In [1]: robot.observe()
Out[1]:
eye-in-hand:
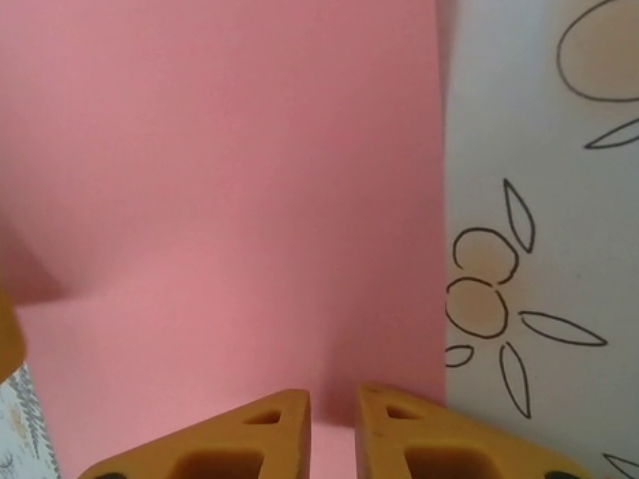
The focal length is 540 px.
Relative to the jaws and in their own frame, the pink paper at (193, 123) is 2.4 cm to the left, 4.6 cm up and 1.9 cm forward.
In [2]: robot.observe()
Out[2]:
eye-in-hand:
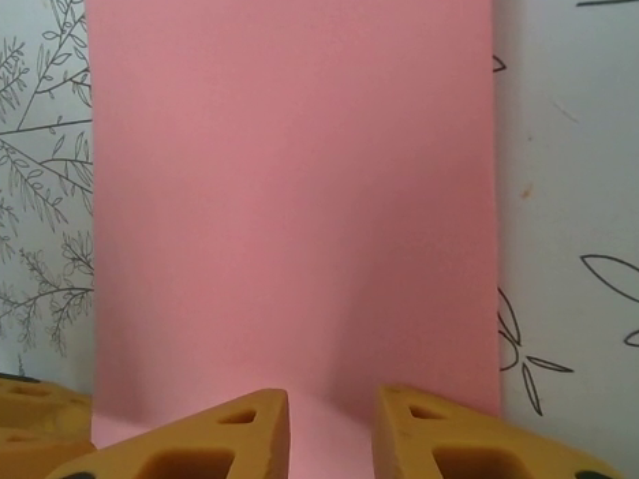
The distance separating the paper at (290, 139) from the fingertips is 4.9 cm.
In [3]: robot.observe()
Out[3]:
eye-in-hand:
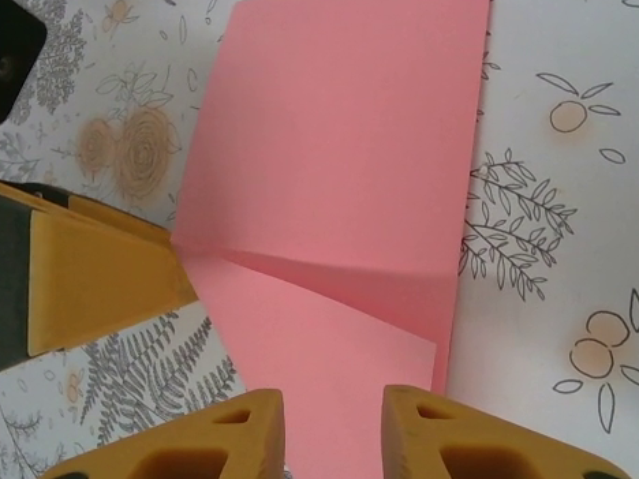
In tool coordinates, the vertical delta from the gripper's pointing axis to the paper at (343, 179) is 0.8 cm up.
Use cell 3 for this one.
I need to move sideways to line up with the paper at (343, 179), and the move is 0.4 cm to the right.
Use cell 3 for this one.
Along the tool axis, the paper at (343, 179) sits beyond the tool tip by 8.9 cm.
